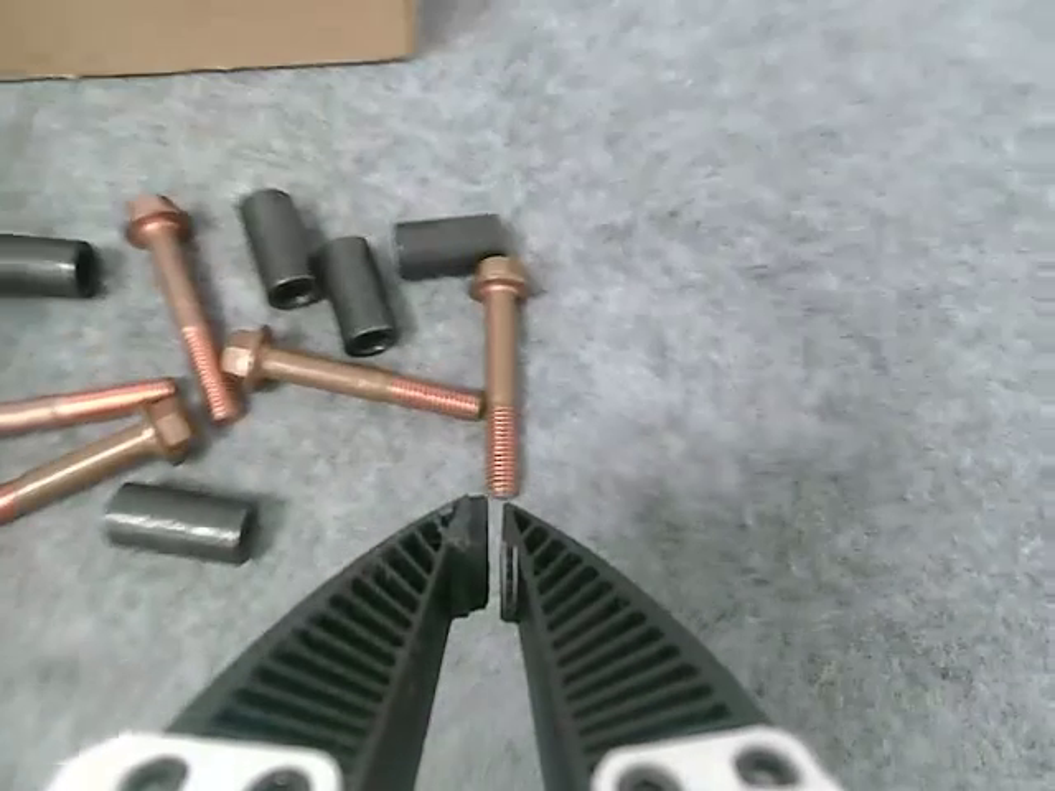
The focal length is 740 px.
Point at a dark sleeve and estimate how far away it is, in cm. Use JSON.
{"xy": [447, 248], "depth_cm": 23.4}
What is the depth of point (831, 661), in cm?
21.8
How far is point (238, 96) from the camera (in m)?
0.263
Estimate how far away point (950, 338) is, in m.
0.261
